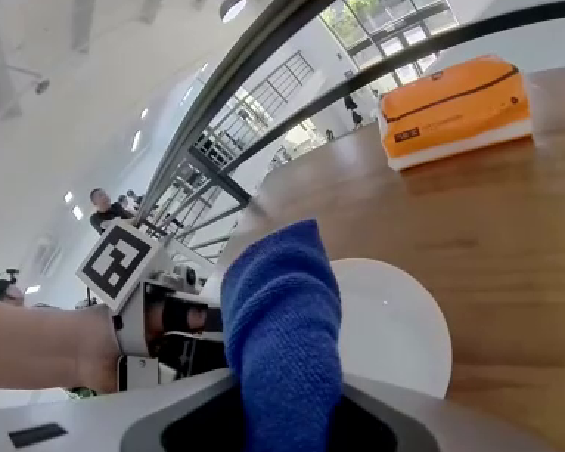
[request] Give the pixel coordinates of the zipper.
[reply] I can't spot any zipper.
[request] If I'm looking through this camera, how far away is the point at (279, 80)? Reply in plain English.
[reply] 5987 mm or so.
[request] Quick one: depth of the blue cloth at (285, 328)? Reply in plain English.
[reply] 72 mm.
